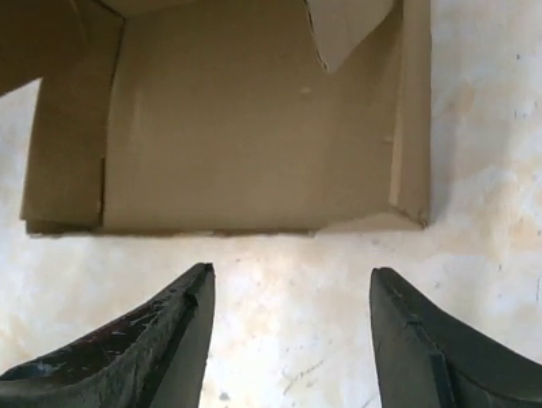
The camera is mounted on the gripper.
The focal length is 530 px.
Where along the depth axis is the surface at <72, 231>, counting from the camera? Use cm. The surface at <72, 231> sits about 39.6 cm away.
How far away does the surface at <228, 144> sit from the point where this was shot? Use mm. It's 369 mm away.
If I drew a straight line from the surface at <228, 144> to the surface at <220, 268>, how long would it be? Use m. My estimate is 0.085 m.
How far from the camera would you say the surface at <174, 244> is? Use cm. The camera is 37.9 cm from the surface at <174, 244>.
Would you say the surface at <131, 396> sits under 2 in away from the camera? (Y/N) N
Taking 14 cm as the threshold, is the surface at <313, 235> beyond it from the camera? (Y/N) Y
